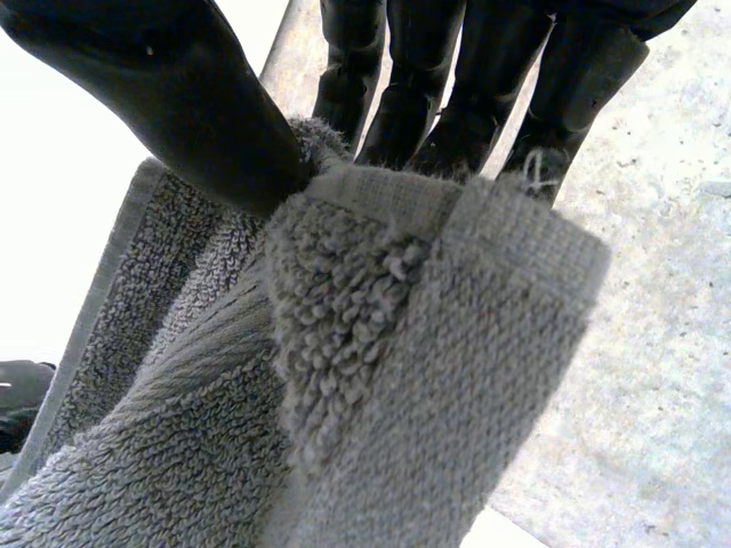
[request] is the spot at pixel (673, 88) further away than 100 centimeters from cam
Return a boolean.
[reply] false
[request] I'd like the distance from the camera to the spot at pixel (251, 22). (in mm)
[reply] 954 millimeters or so.
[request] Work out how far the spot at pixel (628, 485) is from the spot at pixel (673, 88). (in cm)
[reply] It comes to 56.9 centimeters.
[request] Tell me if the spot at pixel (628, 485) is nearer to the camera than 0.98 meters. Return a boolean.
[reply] true
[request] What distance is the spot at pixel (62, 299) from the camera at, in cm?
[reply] About 80.8 centimeters.
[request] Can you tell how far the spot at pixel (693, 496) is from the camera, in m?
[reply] I'd say 0.594 meters.
